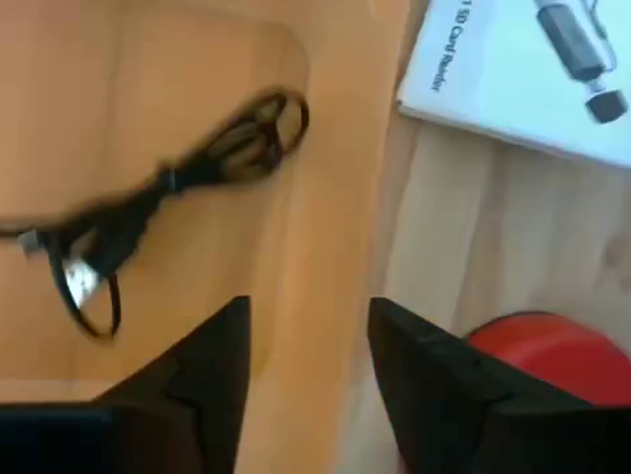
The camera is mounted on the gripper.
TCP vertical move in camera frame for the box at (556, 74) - Up
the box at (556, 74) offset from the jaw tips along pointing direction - 89 mm
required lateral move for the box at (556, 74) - Right
